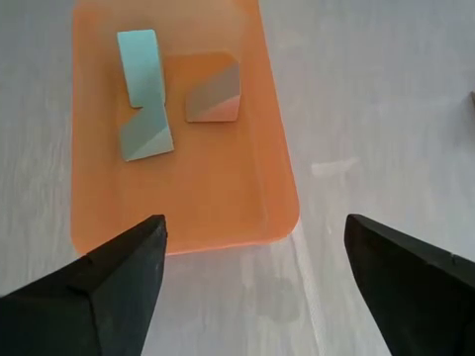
Question: What's the camera depth reading for the orange tray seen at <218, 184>? Reply in plain English.
Answer: 0.252 meters or so.

Question: How far is the tan-and-orange block seen at <214, 99> from my fingertips? Reply in plain English.
Answer: Approximately 0.158 meters.

Question: How far left/right must the TCP travel to sit in line with the light-blue block seen at <142, 70>? Reply in plain English.
Answer: Around 0.073 meters left.

Question: What's the approach-axis offset to the light-blue block seen at <142, 70> from the fingertips? Reply in plain English.
Answer: About 0.168 meters along the axis.

Question: How far do I need to slide sideways to line up with the orange tray? Reply in plain English.
Answer: For the orange tray: 0.014 meters left.

Question: Seen from my wrist camera, is the light-blue block seen at <142, 70> above or below my line, and how far? Reply in plain English.
Answer: You need 0.047 meters up.

